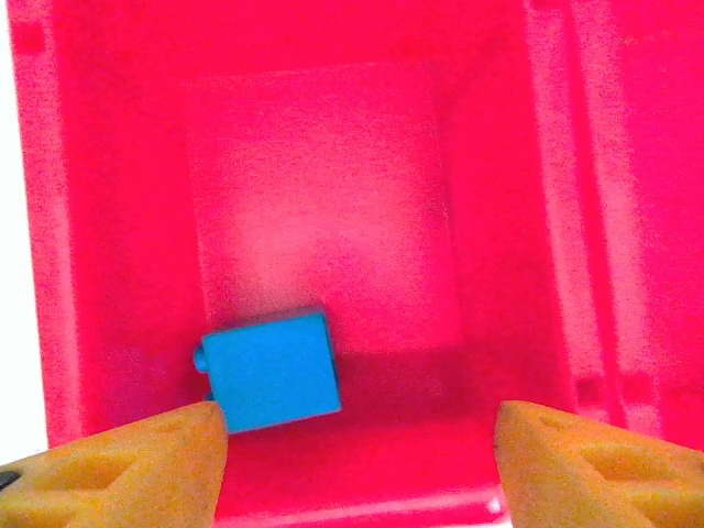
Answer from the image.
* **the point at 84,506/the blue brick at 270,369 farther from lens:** the blue brick at 270,369
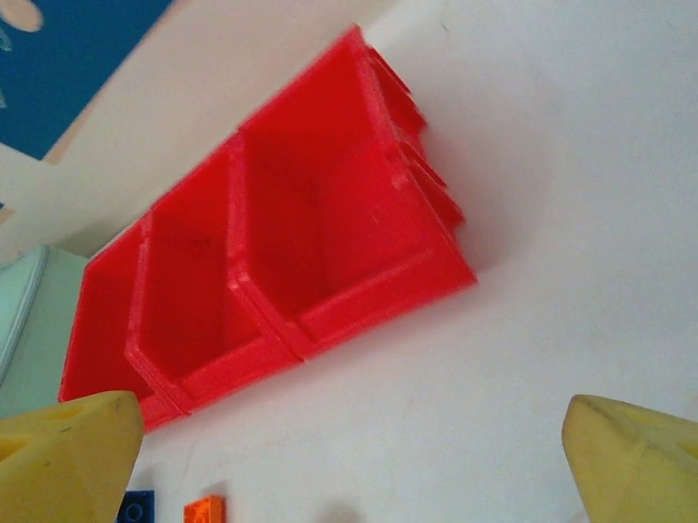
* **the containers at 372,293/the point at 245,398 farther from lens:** the point at 245,398
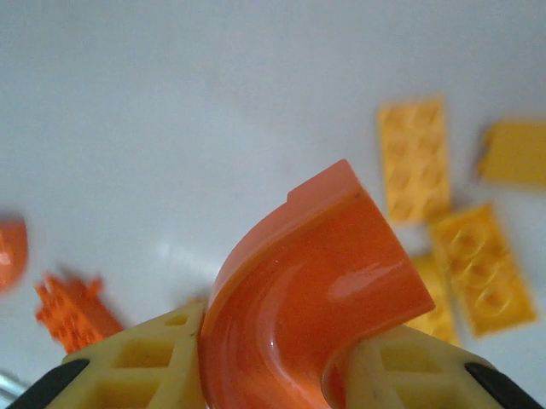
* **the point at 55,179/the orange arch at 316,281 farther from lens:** the point at 55,179
